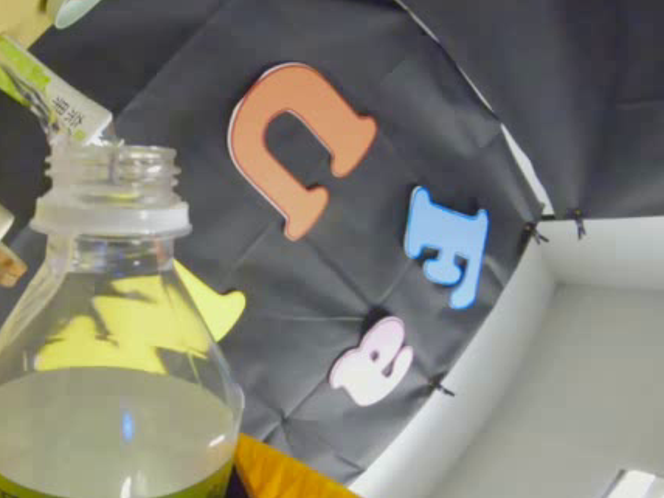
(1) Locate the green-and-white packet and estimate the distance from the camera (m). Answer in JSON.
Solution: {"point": [31, 78], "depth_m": 0.42}
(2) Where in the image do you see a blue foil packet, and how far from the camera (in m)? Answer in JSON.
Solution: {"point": null, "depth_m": null}
